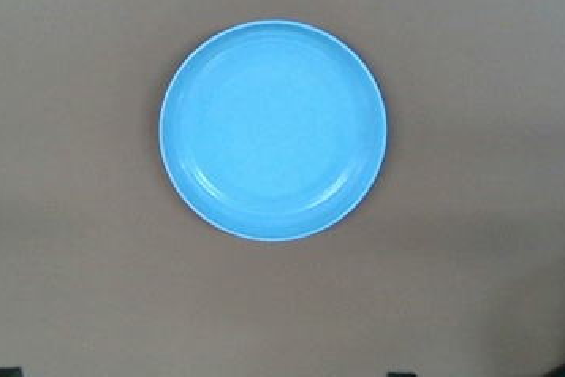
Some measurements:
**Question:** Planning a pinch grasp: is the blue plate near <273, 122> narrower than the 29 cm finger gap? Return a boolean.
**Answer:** true

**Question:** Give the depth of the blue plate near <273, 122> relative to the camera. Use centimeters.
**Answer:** 55.1

